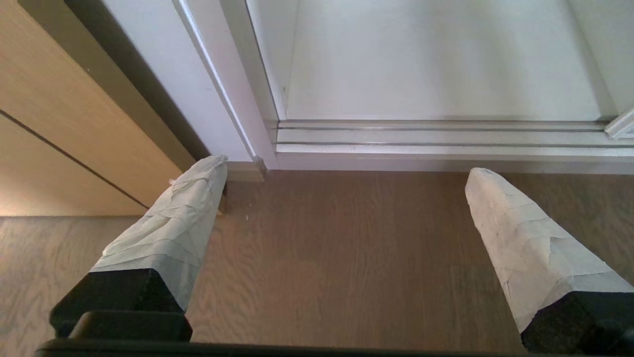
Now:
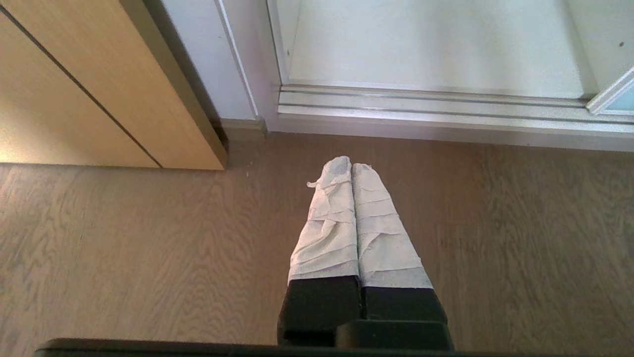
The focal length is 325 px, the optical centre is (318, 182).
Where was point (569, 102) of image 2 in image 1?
[586, 125]
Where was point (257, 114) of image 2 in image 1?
[255, 155]
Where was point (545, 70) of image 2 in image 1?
[557, 91]
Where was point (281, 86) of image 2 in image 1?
[279, 122]
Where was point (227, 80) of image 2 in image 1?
[219, 128]
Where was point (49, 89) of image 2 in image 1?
[30, 158]
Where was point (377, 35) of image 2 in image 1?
[376, 62]
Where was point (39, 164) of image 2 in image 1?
[32, 217]
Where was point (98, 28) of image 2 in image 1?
[71, 105]
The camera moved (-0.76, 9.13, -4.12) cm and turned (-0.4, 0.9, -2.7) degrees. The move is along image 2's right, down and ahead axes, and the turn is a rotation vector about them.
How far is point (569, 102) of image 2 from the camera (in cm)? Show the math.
Match in image 1: (586, 125)
Lens distortion: small
With the camera's turn undone = (586, 125) rotated by (0.4, -0.9, 2.7) degrees = (580, 136)
Disparity in y = 136 − 102 = 34 px
Pixels from centre = 136 − 182 = -46 px
Depth = (focal length × move down − pixels from centre × move ahead) ÷ disparity = (325 × 9.13 − (-46) × (-4.12)) ÷ 34 = (2967.25 − 189.52) ÷ 34 = 2777.73 ÷ 34 = 81.7 cm
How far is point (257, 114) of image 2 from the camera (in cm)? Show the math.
Match in image 1: (255, 155)
Lens distortion: small
With the camera's turn undone = (255, 155) rotated by (0.4, -0.9, 2.7) degrees = (251, 150)
Disparity in y = 150 − 114 = 36 px
Pixels from centre = 150 − 182 = -32 px
Depth = (focal length × move down − pixels from centre × move ahead) ÷ disparity = (325 × 9.13 − (-32) × (-4.12)) ÷ 36 = (2967.25 − 131.84) ÷ 36 = 2835.41 ÷ 36 = 78.8 cm
